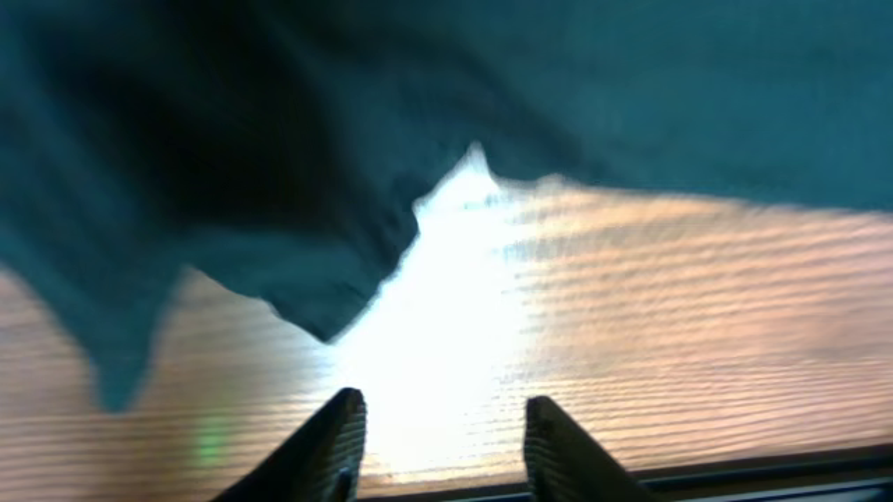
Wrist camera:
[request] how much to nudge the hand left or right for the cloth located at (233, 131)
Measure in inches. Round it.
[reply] left: 2
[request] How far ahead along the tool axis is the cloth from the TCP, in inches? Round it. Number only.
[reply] 2
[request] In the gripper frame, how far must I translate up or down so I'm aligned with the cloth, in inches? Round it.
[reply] up: 2
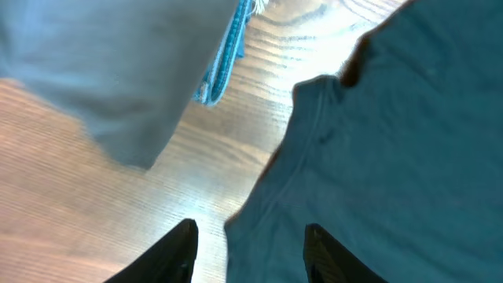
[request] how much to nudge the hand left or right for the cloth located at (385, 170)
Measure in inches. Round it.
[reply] right: 5
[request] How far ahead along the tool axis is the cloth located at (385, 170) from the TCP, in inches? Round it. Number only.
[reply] 5
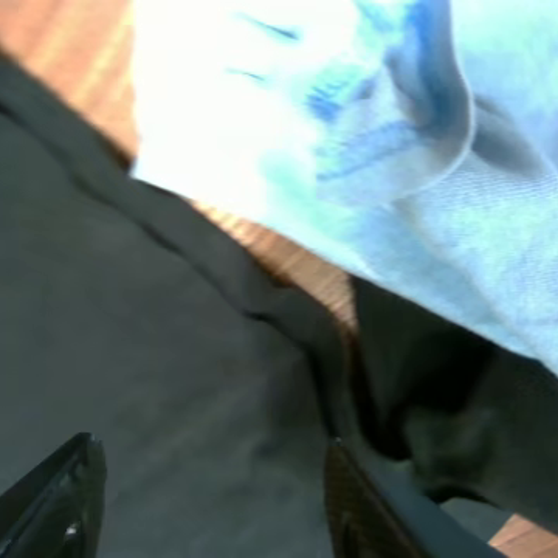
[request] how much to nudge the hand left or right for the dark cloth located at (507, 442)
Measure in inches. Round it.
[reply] right: 3
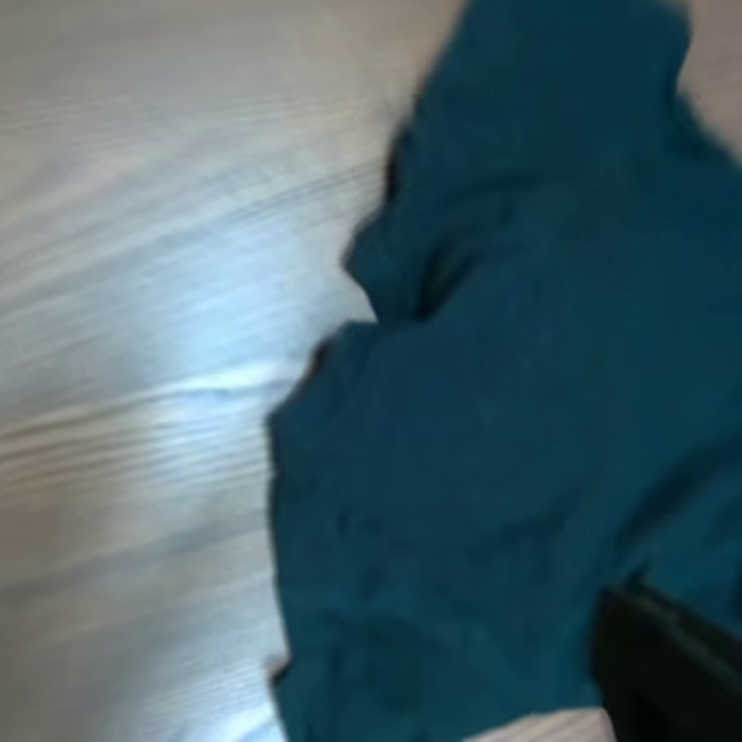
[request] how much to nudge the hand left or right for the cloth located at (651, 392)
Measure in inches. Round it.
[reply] right: 8
